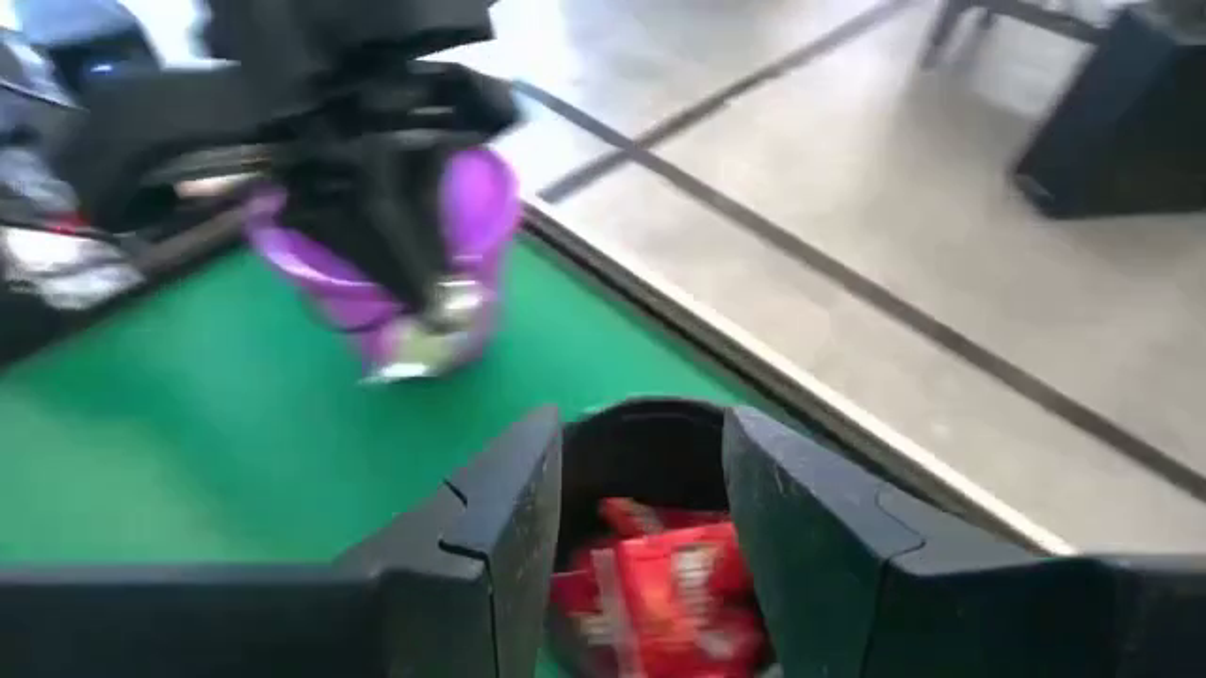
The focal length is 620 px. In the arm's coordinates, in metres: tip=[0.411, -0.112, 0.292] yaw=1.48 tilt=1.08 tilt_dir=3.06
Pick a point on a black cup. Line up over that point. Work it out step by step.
Black cup: at (651, 443)
Where the gripper would land: below the image
Error right in the image ~ 0.011 m
Error up in the image ~ 0.128 m
Image right, in the arm's axes = (cos(yaw), sin(yaw)) = (cos(1.48), sin(1.48)) = (0.091, 0.996)
Image up, in the arm's axes = (-sin(yaw), cos(yaw)) = (-0.996, 0.091)
Move = error right * image right + error up * image up = 0.011 * (0.091, 0.996) + 0.128 * (-0.996, 0.091) = (-0.126, 0.023) m
Target = tip + move = (0.411, -0.112) + (-0.126, 0.023) = (0.285, -0.089) m
Length of the move = sqrt((-0.126)**2 + 0.023**2) = 0.128 m
Lined up already (within 0.02 m)? 0.128 >= 0.02, so no
